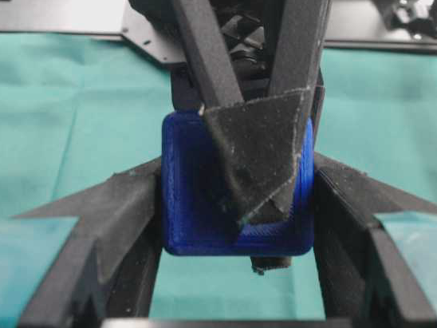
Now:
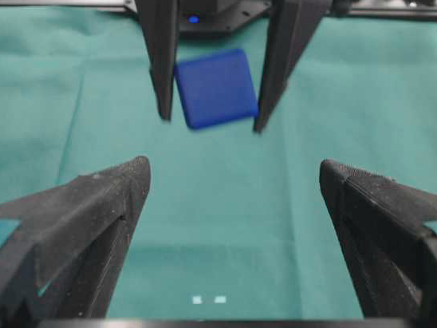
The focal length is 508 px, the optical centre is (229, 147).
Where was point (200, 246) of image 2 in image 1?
[195, 296]
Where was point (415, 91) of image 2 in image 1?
[419, 129]
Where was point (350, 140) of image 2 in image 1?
hidden
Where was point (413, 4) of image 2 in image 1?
[417, 36]
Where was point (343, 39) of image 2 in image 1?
[345, 73]
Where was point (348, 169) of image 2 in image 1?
on the gripper
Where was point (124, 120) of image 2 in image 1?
[118, 157]
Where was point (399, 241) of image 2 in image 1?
on the gripper
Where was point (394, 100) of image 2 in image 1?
[398, 138]
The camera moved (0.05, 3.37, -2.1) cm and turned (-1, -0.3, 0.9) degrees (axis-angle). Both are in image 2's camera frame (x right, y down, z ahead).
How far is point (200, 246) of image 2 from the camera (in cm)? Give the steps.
Match in image 1: (195, 296)
Lens distortion: small
With the camera's turn undone = (195, 296) rotated by (1, 0.3, -0.9) degrees = (200, 287)
Shift in y = 287 - 246 = 41 px
Pixels from centre = 287 - 147 = 140 px
Depth = (focal length * move down - pixels from centre * move ahead) / shift = (508 * 3.37 - 140 * (-2.1)) / 41 = (1711.96 - (-294)) / 41 = 2005.96 / 41 = 48.9 cm
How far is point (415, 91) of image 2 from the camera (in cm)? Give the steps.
Match in image 1: (419, 129)
Lens distortion: small
With the camera's turn undone = (419, 129) rotated by (1, 0.3, -0.9) degrees = (422, 117)
Shift in y = 117 - 91 = 26 px
Pixels from centre = 117 - 147 = -30 px
Depth = (focal length * move down - pixels from centre * move ahead) / shift = (508 * 3.37 - (-30) * (-2.1)) / 26 = (1711.96 - 63) / 26 = 1648.96 / 26 = 63.4 cm
